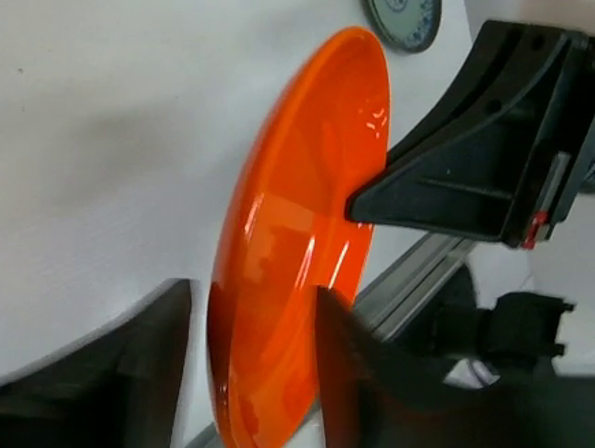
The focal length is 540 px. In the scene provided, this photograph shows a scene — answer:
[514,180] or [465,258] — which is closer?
[514,180]

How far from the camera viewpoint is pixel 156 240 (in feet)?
1.223

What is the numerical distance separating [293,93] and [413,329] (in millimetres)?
511

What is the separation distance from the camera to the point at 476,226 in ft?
0.887

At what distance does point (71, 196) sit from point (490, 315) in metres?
0.457

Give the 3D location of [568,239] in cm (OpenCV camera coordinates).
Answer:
(40.1, 2.3, 81.2)

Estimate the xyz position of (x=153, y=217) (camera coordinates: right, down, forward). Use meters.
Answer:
(-0.100, -0.005, 0.371)

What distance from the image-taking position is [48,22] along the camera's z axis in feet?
1.041

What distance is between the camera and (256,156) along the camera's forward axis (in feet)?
0.437

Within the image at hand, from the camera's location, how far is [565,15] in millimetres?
263

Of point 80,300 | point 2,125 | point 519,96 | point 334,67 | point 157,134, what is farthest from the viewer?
point 157,134

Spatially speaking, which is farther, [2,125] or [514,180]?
[2,125]

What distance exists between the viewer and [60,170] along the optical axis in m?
0.322

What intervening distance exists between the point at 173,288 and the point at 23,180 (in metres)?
0.219

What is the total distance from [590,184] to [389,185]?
109 mm

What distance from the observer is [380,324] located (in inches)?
22.72

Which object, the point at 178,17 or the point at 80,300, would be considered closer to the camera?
the point at 80,300

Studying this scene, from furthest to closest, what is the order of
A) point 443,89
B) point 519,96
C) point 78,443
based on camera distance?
point 443,89 → point 519,96 → point 78,443

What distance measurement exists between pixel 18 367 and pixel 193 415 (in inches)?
5.50

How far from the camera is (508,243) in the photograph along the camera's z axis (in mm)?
267

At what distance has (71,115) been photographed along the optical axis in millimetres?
328

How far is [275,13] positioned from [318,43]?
5.7 centimetres

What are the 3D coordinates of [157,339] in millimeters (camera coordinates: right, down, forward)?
(-27, 23, 104)
